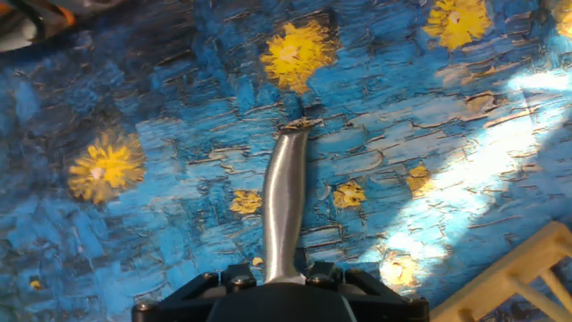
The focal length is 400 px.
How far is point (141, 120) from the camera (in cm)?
31.5
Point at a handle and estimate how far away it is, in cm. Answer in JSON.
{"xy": [285, 197], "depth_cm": 29.8}
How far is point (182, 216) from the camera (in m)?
0.32
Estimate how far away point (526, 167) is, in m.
0.31
